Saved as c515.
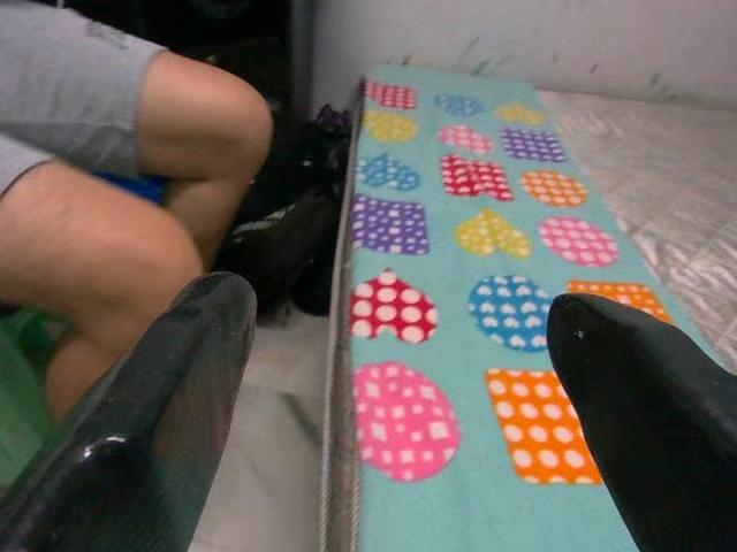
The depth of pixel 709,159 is 108.4 cm.
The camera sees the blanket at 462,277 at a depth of 67.5 cm.
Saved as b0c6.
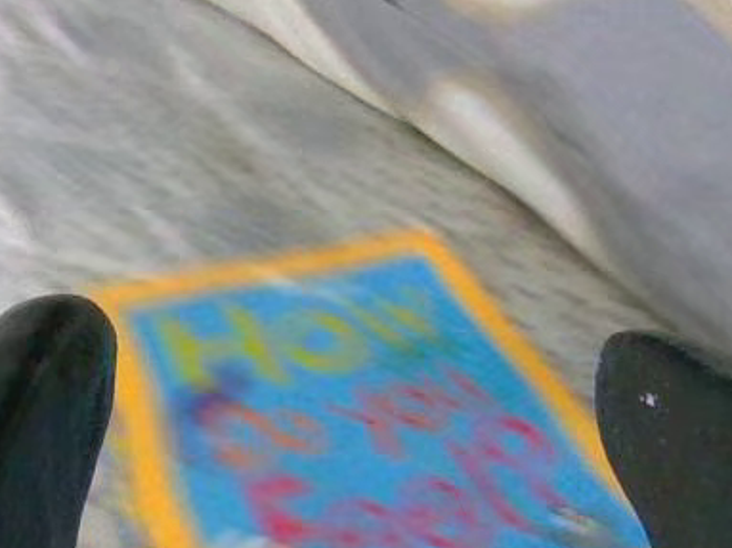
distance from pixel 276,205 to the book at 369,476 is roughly 17.3 cm
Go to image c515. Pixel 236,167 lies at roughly 67.2 cm from the camera.
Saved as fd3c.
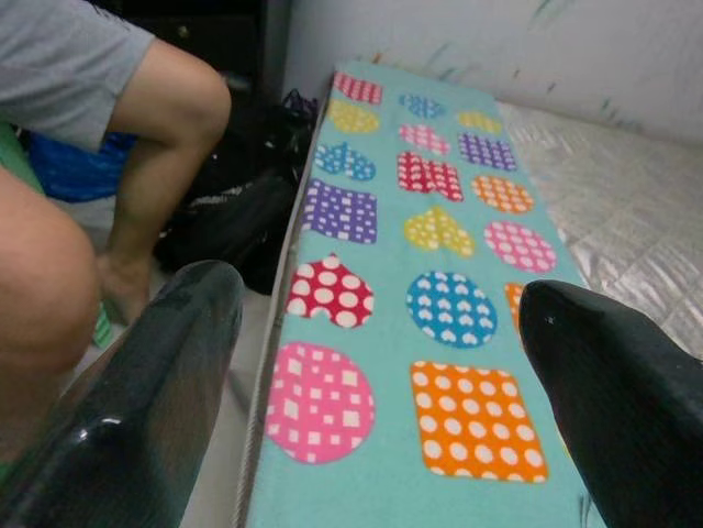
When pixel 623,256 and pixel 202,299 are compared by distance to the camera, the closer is pixel 202,299.
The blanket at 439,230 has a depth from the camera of 75.6 cm.
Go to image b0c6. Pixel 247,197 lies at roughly 38.8 cm from the camera.
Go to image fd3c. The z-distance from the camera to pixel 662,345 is 6.8 cm.
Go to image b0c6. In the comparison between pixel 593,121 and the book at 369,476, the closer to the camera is the book at 369,476.
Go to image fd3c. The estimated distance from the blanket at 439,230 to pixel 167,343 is 71.4 cm.
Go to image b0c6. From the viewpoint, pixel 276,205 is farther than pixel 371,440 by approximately 12.0 cm.
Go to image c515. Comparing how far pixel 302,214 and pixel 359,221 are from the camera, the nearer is pixel 359,221.
